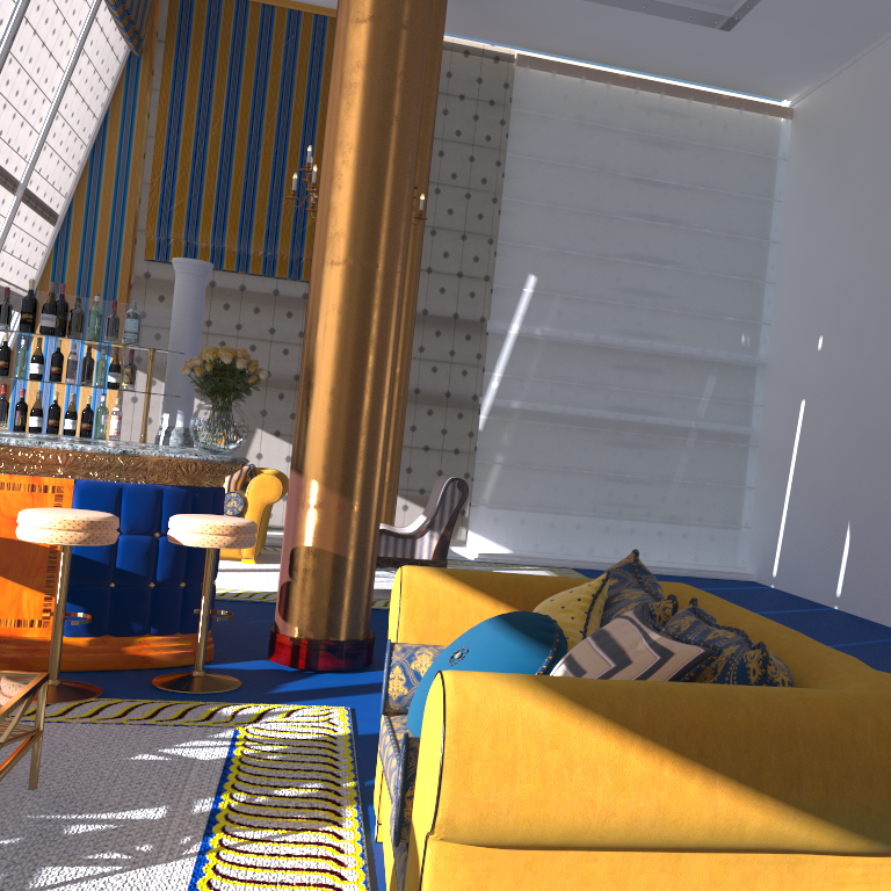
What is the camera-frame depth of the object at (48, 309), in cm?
581.4
